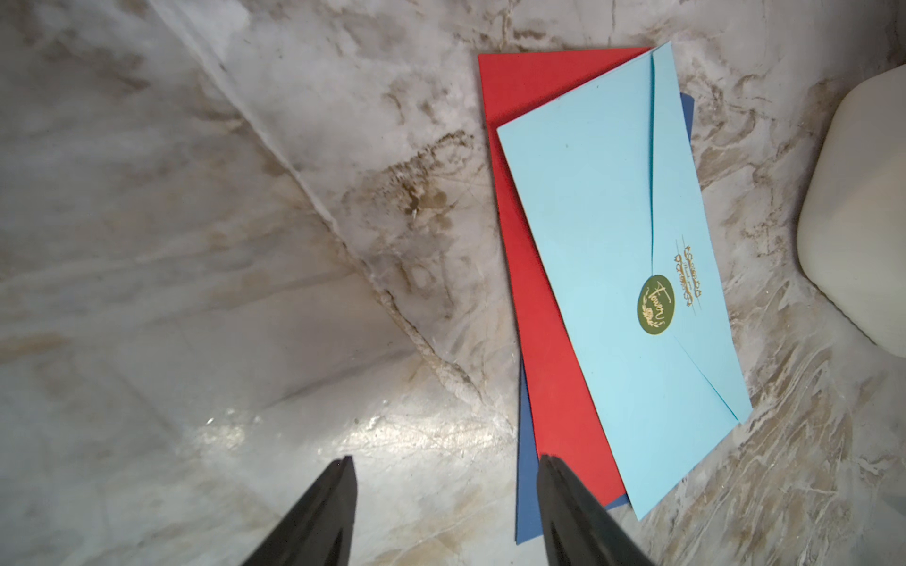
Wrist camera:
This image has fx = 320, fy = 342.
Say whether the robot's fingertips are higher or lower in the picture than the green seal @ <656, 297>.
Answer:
lower
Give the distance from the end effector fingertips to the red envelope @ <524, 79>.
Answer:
14.9 cm
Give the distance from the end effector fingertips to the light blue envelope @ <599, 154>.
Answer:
15.2 cm
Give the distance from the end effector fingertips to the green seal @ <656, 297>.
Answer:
15.6 cm
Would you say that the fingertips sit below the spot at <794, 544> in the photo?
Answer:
no
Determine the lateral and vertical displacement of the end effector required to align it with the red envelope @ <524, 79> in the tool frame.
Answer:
right by 3.4 cm and up by 10.4 cm
